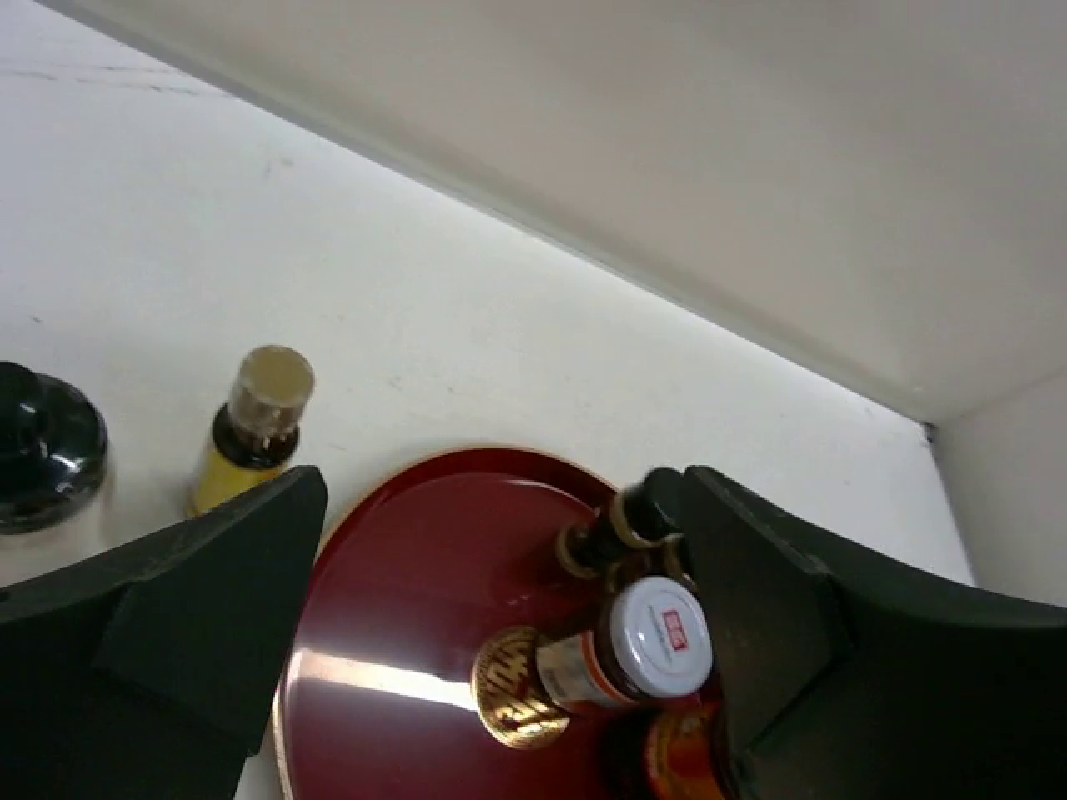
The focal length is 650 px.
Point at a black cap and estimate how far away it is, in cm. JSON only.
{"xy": [44, 444], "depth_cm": 22.4}
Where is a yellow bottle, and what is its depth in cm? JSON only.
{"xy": [249, 429], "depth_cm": 25.4}
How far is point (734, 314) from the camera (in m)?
0.71
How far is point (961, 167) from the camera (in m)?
0.54
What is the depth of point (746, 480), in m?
0.59
